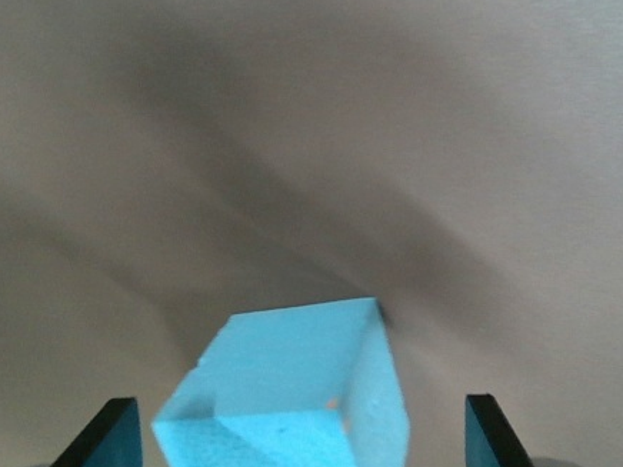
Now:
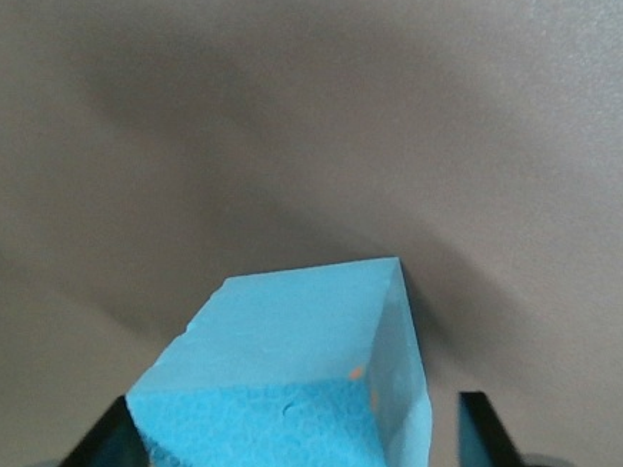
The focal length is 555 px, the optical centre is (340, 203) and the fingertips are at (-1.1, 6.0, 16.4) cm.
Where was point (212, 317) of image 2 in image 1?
[219, 353]
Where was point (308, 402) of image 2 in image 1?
[297, 427]
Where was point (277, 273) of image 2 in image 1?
[274, 311]
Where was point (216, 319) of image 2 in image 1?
[223, 354]
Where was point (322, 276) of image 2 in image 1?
[310, 314]
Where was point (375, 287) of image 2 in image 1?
[353, 326]
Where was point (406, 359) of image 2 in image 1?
[381, 383]
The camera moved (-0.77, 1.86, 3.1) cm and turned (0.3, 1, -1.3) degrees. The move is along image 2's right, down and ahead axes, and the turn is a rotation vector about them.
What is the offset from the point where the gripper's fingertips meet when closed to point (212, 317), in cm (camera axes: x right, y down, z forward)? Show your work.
Match in image 1: (219, 353)
Lens distortion: small
Without the rotation = (219, 353) rotated by (-0.3, -1, 1.3) degrees = (205, 354)
Shift in y = 354 - 317 = 37 px
Pixels from centre = 354 - 203 = 151 px
Depth = (focal length * move down - pixels from centre * move ahead) / shift = (555 * 1.86 - 151 * 3.1) / 37 = (1032.3 - 468.1) / 37 = 564.2 / 37 = 15.2 cm
Right of the camera = (x - centre x) * depth / focal length = (212 - 340) * 15.2 / 555 = -3.5 cm
Down from the camera = (y - centre y) * depth / focal length = (317 - 203) * 15.2 / 555 = 3.1 cm
From the fingertips = (right, down, depth) - fingertips = (-3.5, 3.1, 15.2) - (-1.1, 6.0, 16.4) = (-2.4, -2.9, -1.2) cm
Between the fingers? no
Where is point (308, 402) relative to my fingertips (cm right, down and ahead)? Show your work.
Match in image 1: (297, 427)
Lens distortion: small
Without the rotation = (297, 427) rotated by (-0.3, -1, 1.3) degrees = (282, 430)
Shift in y = 430 - 402 = 28 px
Pixels from centre = 430 - 203 = 227 px
Depth = (focal length * move down - pixels from centre * move ahead) / shift = (555 * 1.86 - 227 * 3.1) / 28 = (1032.3 - 703.7) / 28 = 328.6 / 28 = 11.7 cm
Right of the camera = (x - centre x) * depth / focal length = (308 - 340) * 11.7 / 555 = -0.7 cm
Down from the camera = (y - centre y) * depth / focal length = (402 - 203) * 11.7 / 555 = 4.2 cm
From the fingertips = (right, down, depth) - fingertips = (-0.7, 4.2, 11.7) - (-1.1, 6.0, 16.4) = (0.4, -1.8, -4.7) cm
Between the fingers? no
